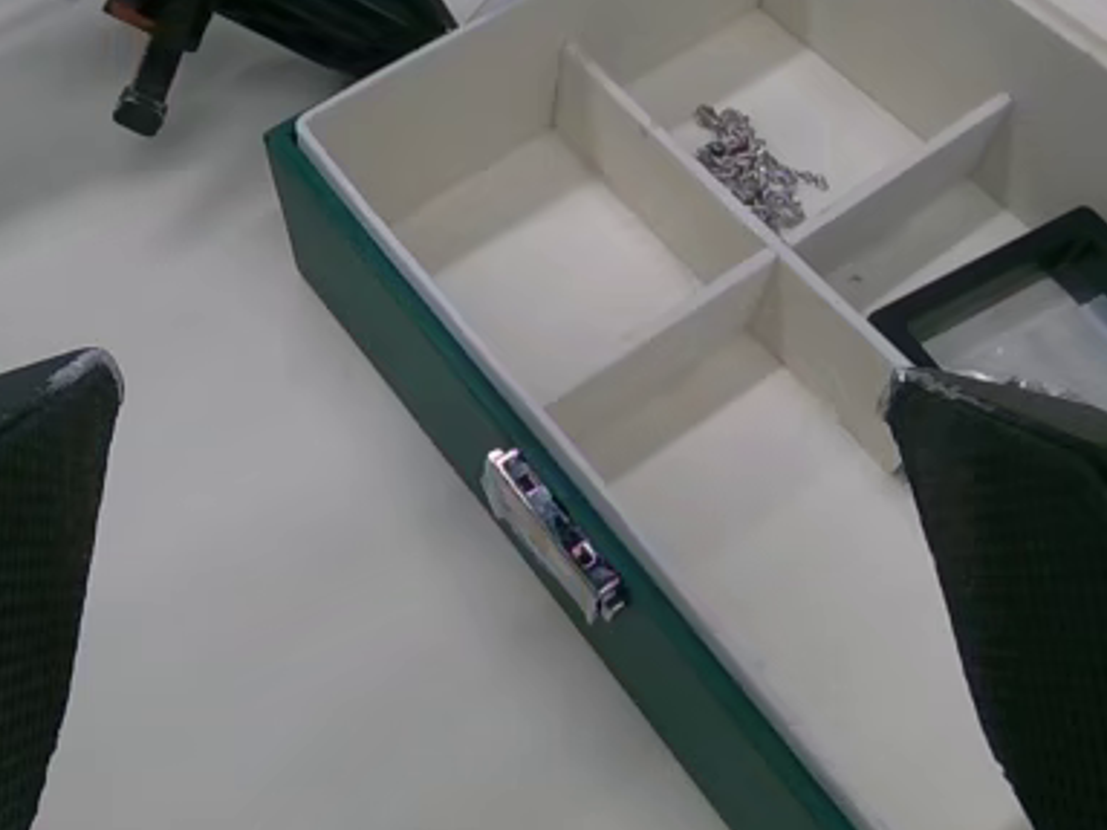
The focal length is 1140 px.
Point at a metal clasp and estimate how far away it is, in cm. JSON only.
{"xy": [518, 495], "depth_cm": 21.2}
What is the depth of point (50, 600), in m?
0.08
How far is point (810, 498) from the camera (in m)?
0.26
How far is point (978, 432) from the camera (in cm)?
8.7
